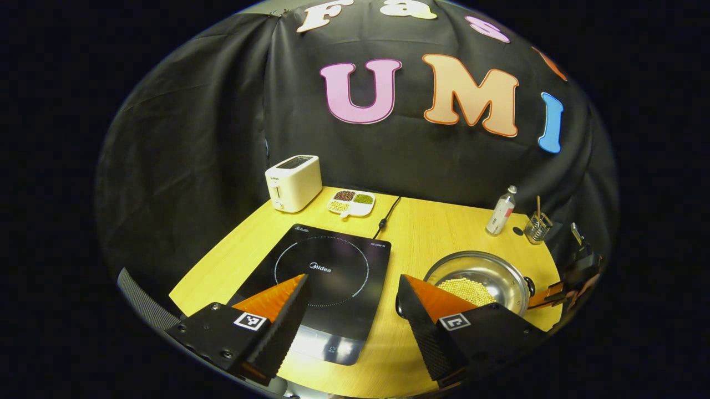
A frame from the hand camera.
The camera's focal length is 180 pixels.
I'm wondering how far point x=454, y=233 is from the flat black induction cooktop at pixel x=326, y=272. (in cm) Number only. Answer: 39.7
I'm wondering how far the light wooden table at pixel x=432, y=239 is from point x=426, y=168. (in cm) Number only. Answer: 27.4
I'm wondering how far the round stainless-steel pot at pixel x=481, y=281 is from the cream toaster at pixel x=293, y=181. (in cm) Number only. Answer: 58.7
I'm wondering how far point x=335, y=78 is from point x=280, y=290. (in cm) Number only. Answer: 68.3
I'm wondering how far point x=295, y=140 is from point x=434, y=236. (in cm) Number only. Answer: 66.3
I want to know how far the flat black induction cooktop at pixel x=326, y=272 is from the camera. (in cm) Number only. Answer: 32.6
